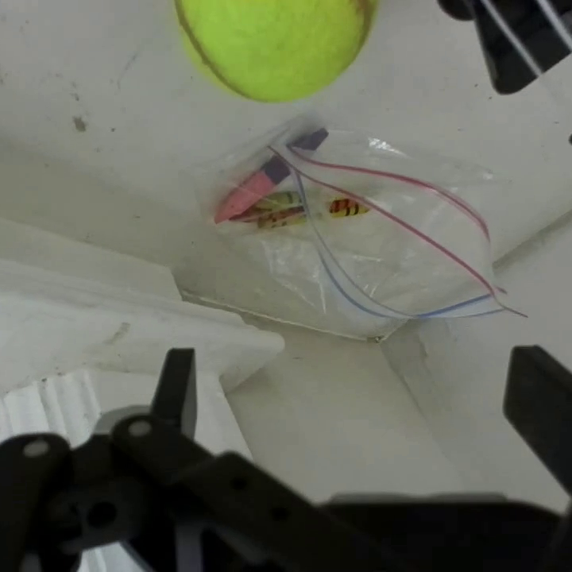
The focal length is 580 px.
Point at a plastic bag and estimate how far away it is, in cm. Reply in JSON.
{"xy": [366, 197], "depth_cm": 25.0}
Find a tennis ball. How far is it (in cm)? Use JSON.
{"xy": [271, 46], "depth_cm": 16.4}
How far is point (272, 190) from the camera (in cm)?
30.2
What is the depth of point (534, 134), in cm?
37.7
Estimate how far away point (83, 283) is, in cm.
22.4
